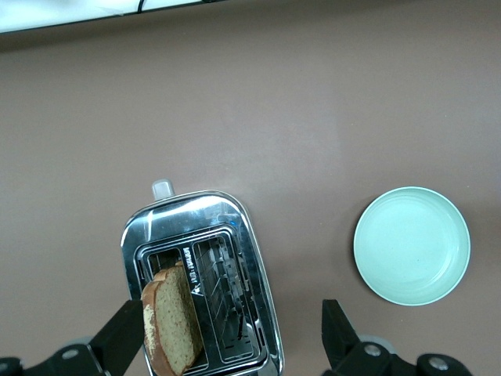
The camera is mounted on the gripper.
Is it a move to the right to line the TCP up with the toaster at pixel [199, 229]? No.
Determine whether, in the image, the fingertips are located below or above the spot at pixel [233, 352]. Above.
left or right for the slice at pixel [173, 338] Left.
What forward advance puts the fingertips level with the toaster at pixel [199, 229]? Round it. 17 centimeters.
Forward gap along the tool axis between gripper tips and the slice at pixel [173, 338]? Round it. 14 centimeters.
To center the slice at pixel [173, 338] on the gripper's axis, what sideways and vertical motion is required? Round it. Left by 7 centimeters / down by 10 centimeters.
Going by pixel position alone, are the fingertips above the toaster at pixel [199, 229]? No.
